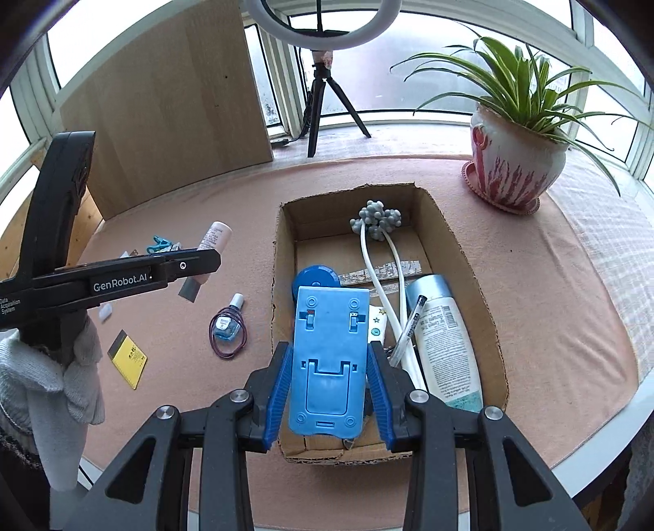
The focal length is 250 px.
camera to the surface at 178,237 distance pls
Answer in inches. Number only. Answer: 14.8
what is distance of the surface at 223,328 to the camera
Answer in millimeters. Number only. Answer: 249
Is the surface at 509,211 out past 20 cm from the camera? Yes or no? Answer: yes
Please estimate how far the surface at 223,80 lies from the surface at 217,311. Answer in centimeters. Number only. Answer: 42.2
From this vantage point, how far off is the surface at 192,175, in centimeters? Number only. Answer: 46.7
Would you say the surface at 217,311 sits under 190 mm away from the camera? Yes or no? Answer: no
